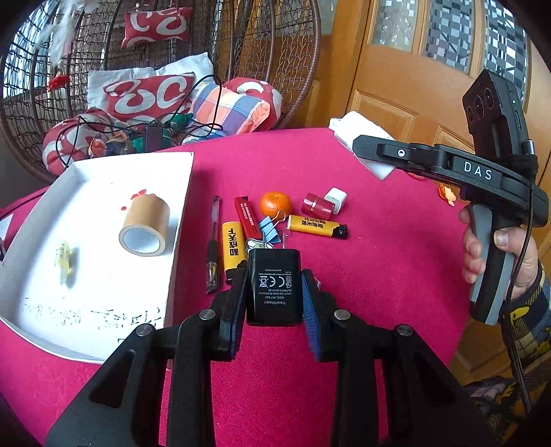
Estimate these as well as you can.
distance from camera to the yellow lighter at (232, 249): 0.21 metres
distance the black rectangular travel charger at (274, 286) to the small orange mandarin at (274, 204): 0.16 metres
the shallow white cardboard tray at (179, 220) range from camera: 0.19 metres
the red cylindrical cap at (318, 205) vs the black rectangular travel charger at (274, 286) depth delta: 0.17 metres
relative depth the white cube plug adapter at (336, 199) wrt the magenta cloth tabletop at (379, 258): 0.04 metres
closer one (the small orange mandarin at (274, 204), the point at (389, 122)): The small orange mandarin at (274, 204)
